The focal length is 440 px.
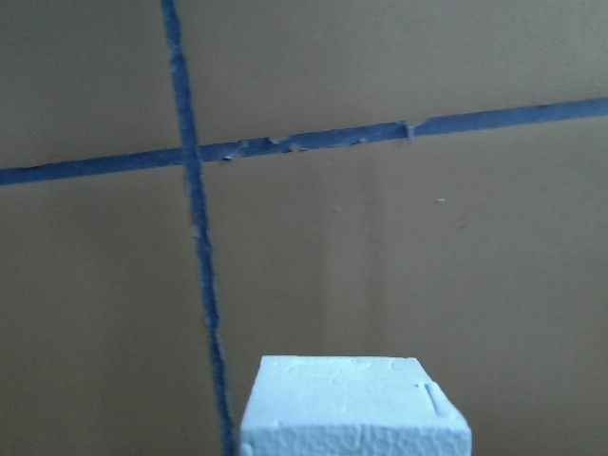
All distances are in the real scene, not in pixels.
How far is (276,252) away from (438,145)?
0.111 meters

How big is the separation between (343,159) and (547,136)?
0.380 ft

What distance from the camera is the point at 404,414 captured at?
0.090 meters

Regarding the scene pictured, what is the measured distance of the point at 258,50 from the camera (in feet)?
0.830

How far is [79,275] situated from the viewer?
10.31 inches

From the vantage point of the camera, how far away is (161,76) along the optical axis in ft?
0.840

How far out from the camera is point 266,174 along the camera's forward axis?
10.05 inches

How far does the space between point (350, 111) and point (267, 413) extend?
0.643ft

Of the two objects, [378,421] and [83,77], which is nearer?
[378,421]

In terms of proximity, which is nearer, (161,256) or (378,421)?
(378,421)

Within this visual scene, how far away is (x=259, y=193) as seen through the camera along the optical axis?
0.256 meters

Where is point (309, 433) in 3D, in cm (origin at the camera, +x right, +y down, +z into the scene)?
(0.1, 4.0, 8.5)

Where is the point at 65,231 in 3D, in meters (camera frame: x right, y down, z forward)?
(-0.143, 0.003, 0.261)

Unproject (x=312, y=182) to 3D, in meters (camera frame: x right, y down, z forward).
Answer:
(0.004, -0.025, 0.254)

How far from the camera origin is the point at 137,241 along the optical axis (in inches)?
10.22

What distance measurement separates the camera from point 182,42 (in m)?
0.255

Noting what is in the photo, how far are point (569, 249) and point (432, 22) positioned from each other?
15.1cm

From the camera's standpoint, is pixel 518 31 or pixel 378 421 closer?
pixel 378 421

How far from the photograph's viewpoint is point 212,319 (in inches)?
10.21

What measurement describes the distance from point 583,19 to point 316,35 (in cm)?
15.0

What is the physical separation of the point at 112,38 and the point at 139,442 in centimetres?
24.0
